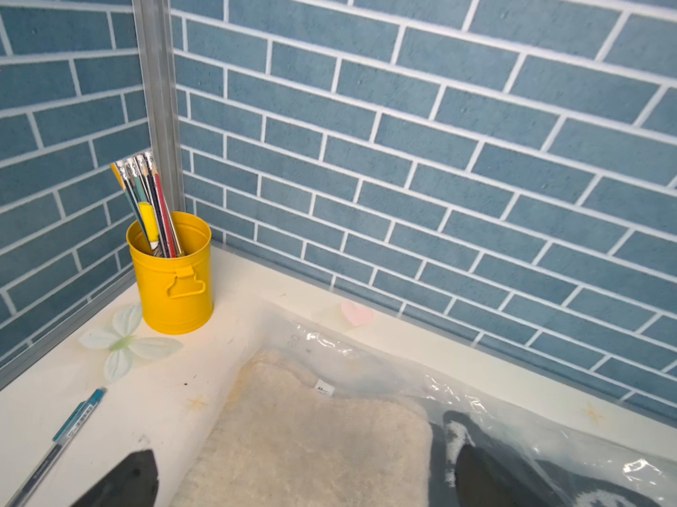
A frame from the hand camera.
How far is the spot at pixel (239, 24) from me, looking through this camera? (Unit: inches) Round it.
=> 16
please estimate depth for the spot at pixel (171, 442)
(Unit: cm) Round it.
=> 29
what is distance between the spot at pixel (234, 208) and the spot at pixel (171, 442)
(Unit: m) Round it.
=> 0.35
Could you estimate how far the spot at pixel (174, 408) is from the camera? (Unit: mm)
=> 320
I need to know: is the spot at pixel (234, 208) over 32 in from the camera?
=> nope
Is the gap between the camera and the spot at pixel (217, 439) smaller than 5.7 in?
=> nope
